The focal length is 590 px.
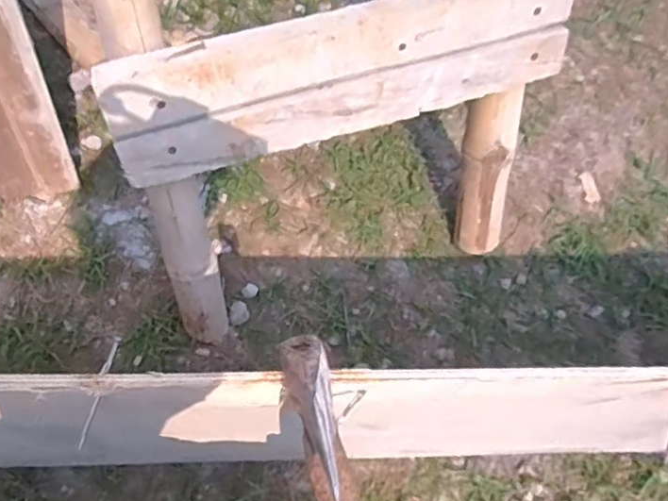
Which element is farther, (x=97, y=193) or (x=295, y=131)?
(x=97, y=193)

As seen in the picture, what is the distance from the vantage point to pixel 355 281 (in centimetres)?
74.8

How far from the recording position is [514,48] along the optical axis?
0.549 metres

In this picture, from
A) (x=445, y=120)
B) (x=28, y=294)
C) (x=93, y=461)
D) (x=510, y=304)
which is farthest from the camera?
(x=445, y=120)

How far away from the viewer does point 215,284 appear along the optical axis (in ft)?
2.105

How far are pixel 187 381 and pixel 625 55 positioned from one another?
87.7 centimetres

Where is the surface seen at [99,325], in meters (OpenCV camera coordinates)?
(-0.280, 0.089, 0.686)

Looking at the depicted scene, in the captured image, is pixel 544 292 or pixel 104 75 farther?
pixel 544 292

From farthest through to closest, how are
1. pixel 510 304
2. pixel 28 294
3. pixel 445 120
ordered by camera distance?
pixel 445 120 > pixel 510 304 > pixel 28 294

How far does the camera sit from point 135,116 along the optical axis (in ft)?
1.517

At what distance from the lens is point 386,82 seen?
0.528m

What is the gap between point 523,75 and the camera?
57.3cm

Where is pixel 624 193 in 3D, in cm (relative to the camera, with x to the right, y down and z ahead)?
(40.1, -7.8, 85.0)

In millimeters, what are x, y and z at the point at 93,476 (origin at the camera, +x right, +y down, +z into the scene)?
(-255, 241, 604)

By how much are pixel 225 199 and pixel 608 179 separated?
1.738ft

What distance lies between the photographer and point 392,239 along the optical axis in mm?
769

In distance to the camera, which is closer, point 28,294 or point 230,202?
point 28,294

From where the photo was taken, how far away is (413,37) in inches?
20.10

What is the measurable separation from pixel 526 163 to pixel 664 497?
440mm

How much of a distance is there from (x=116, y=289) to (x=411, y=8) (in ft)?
1.508

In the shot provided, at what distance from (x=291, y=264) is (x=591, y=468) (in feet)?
1.352

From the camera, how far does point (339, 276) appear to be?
746 mm
